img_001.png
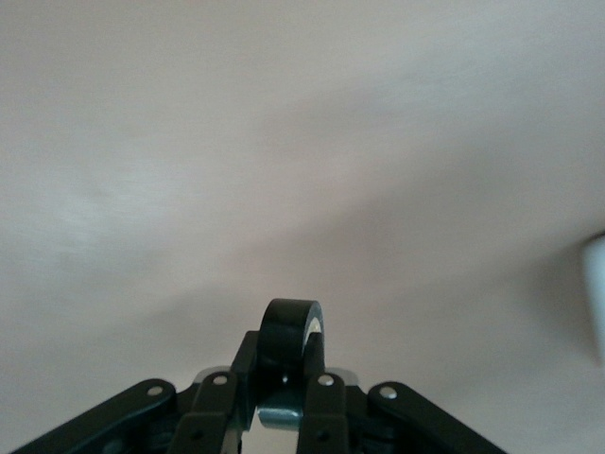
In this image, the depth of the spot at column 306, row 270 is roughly 11in.
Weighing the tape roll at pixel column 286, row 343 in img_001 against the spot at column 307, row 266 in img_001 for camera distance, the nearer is the tape roll at pixel column 286, row 343 in img_001.
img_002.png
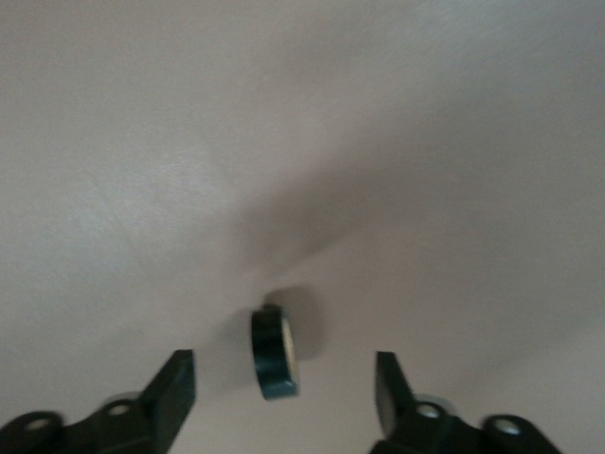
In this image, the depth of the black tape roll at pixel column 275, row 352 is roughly 9in.
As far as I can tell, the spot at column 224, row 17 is 8in from the camera.
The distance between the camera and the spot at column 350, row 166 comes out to 9in.
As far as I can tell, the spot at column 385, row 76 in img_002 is 9in from the camera.
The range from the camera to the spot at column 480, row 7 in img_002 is 9in.
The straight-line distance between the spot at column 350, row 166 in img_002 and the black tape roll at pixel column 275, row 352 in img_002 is 5in.
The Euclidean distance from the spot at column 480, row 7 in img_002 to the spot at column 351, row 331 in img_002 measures 8in.
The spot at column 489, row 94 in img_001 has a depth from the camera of 10in.
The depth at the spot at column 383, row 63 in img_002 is 9in.
